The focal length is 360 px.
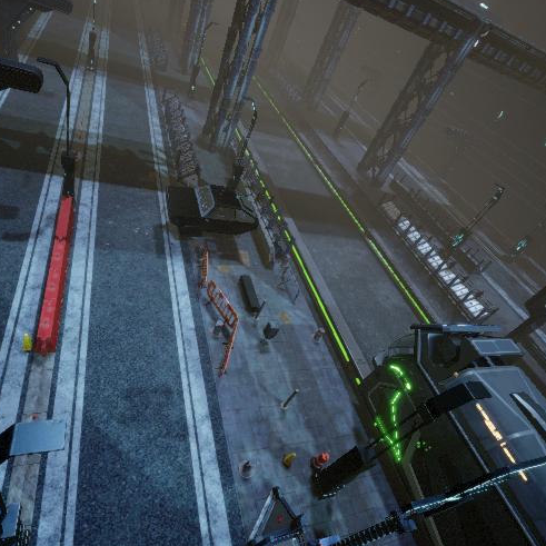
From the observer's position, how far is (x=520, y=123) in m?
32.9

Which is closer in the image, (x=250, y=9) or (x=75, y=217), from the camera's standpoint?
(x=75, y=217)

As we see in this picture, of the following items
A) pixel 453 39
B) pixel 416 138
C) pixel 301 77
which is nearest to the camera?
pixel 453 39

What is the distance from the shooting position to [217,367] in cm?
1199

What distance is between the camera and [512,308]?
2329 centimetres

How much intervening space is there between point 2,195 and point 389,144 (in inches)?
1535

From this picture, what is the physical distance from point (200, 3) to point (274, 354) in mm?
30970

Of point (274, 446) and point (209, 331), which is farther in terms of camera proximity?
point (209, 331)

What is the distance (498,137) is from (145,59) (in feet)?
110

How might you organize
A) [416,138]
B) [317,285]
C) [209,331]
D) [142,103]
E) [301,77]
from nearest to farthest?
[209,331] < [317,285] < [142,103] < [416,138] < [301,77]

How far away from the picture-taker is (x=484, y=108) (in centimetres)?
3592

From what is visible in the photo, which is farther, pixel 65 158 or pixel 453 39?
pixel 453 39

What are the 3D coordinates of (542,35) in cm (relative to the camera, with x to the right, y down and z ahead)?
(3249, -2892, 4524)

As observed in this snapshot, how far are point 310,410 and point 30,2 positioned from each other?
25.8 m

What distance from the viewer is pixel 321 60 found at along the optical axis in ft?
123

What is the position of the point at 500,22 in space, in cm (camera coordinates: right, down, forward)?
(2363, -2612, 3858)

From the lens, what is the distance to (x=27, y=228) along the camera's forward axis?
13.0m

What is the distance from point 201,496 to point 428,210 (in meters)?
28.3

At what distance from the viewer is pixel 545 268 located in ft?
101

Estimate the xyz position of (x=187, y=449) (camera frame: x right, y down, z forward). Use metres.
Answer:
(-2.40, 4.90, 9.76)

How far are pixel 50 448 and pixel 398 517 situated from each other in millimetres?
6459

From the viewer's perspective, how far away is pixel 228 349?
1198 cm

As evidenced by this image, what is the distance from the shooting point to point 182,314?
13022mm
